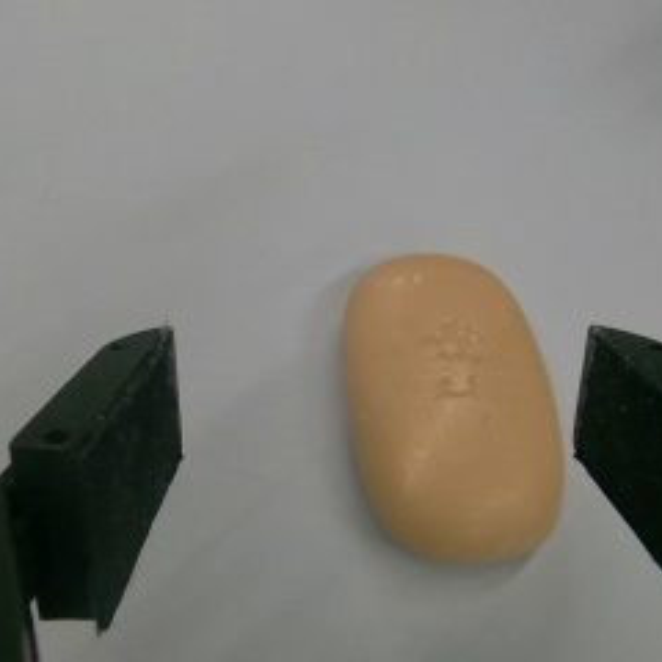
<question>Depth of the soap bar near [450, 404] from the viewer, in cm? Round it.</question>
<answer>15 centimeters</answer>
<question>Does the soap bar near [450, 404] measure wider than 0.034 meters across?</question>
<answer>yes</answer>
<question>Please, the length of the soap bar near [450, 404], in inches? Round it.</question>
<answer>3 inches</answer>
